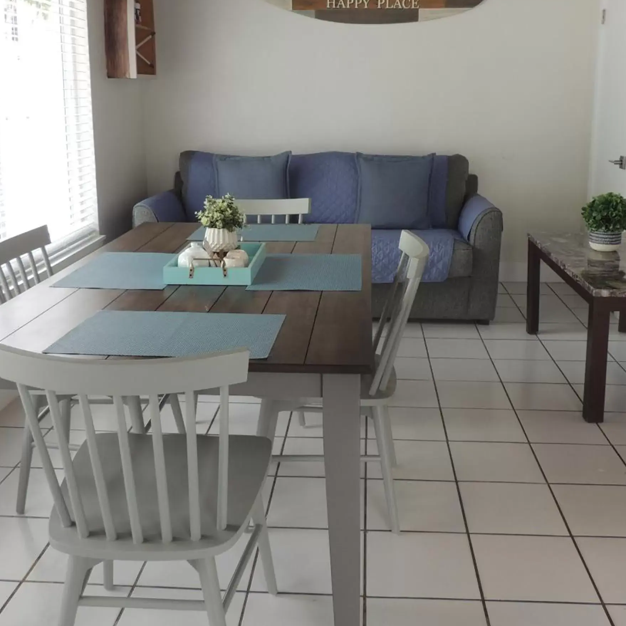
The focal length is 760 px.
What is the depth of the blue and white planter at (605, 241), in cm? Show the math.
Endpoints: (588, 241), (621, 242)
Actual span ≈ 16.0 cm
Span in the image = √((621 − 588)² + (242 − 241)²) = 33 px
Depth = focal length × actual span ÷ span in the image = 760 × 16.0 ÷ 33 = 368.5 cm
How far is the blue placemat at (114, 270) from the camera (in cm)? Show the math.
Endpoints: (52, 284), (165, 284)
Actual span ≈ 37.0 cm
Span in the image = 165 − 52 = 113 px
Depth = focal length × actual span ÷ span in the image = 760 × 37.0 ÷ 113 = 248.8 cm
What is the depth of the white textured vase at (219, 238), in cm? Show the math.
Endpoints: (203, 241), (239, 241)
Actual span ≈ 11.2 cm
Span in the image = 239 − 203 = 36 px
Depth = focal length × actual span ÷ span in the image = 760 × 11.2 ÷ 36 = 236.4 cm
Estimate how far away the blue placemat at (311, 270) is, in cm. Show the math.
Endpoints: (257, 272), (361, 272)
Actual span ≈ 33.3 cm
Span in the image = 361 − 257 = 104 px
Depth = focal length × actual span ÷ span in the image = 760 × 33.3 ÷ 104 = 243.3 cm
